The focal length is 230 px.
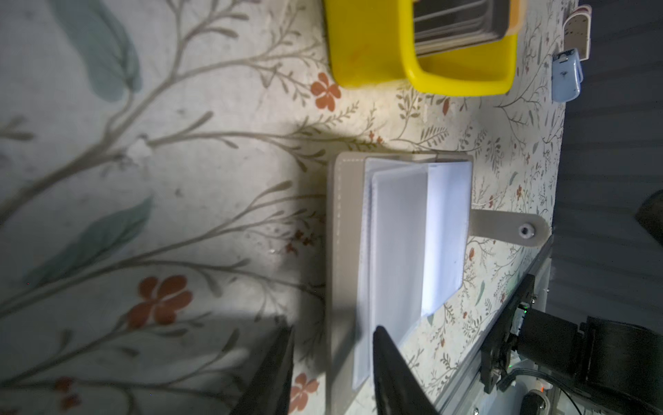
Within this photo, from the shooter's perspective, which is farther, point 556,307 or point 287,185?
point 556,307

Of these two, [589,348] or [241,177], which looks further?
[589,348]

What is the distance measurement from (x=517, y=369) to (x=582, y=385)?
2.30 inches

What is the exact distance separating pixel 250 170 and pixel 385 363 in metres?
0.073

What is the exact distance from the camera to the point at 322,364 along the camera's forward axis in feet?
0.368

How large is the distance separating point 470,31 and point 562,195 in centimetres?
59.6

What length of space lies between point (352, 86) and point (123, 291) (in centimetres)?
9.9

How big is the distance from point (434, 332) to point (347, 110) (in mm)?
174

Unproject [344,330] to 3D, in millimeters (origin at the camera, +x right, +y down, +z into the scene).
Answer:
(5, 45, 92)

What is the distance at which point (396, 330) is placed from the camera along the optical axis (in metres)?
0.123

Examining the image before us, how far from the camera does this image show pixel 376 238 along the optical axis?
0.098 meters

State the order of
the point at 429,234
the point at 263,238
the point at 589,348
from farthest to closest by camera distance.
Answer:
the point at 589,348
the point at 429,234
the point at 263,238

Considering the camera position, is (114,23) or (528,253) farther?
(528,253)

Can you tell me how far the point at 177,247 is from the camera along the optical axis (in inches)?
2.71

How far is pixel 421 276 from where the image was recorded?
0.136m

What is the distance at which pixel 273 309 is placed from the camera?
9.2 centimetres

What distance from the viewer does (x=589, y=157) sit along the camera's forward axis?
446 millimetres

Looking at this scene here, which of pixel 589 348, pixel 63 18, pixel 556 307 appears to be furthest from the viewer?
pixel 556 307

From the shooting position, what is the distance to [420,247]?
0.424 ft

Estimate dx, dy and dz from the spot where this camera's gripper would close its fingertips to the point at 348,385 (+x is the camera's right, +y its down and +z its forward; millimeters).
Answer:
(8, 20, 5)

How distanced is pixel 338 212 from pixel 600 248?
0.664 meters

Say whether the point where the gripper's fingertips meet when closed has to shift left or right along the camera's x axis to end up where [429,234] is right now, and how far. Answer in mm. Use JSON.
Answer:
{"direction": "right", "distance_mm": 58}

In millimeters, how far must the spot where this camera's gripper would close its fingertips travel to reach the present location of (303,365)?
22

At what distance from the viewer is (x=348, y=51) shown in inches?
3.22

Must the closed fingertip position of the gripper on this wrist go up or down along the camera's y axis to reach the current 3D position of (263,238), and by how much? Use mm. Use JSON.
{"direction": "up", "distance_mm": 40}

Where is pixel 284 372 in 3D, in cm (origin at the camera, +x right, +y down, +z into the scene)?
(-1.5, 5.0, 7.6)

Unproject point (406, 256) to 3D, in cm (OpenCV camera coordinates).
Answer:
(3.8, 2.3, 11.9)
